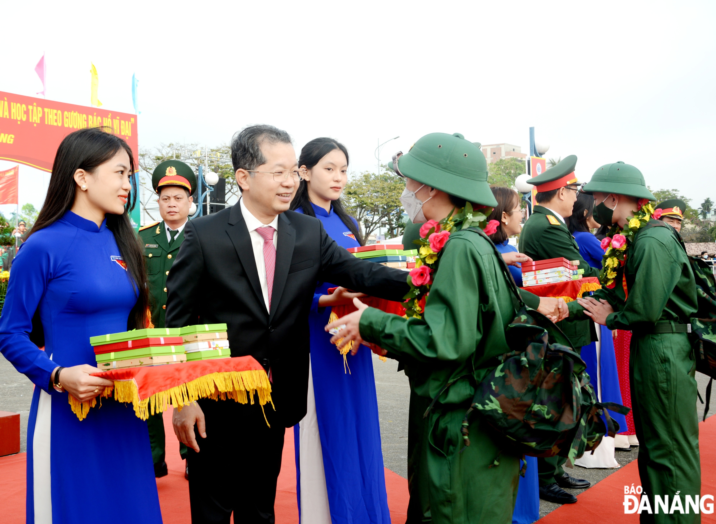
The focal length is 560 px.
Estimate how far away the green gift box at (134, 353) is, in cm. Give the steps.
Opposite edges: (95, 358), (184, 348)
Physical size ≈ 29.9 cm
Apparent size = √((184 − 95)² + (358 − 348)²) = 90 px
Distance from the camera = focal length × physical size ÷ apparent size = 560 × 29.9 ÷ 90 = 186.0 cm
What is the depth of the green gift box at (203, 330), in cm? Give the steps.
Opposite edges: (179, 331), (226, 326)
Physical size ≈ 16.5 cm
Apparent size = √((226 − 179)² + (331 − 326)²) = 47 px
Distance from the camera = focal length × physical size ÷ apparent size = 560 × 16.5 ÷ 47 = 196.6 cm
